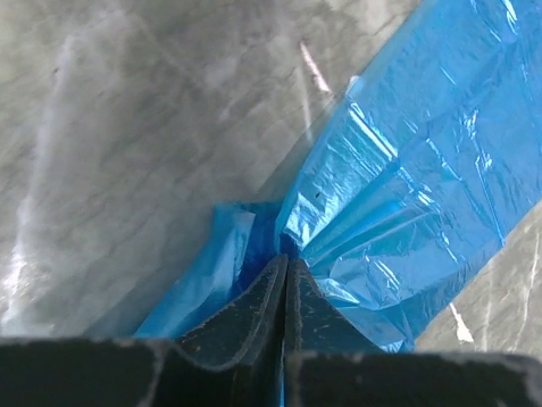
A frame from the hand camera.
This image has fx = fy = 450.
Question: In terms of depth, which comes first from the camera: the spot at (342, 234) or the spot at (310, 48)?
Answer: That's the spot at (310, 48).

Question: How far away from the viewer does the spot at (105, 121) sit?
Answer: Close to 116 mm.

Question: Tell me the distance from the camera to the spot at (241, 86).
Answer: Roughly 126 mm.

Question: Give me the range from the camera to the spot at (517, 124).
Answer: Maybe 170 mm.

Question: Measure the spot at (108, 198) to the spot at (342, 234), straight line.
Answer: Roughly 78 mm in a straight line.

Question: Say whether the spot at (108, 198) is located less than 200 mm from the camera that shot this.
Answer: Yes.

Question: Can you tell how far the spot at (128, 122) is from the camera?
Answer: It's roughly 118 mm from the lens.

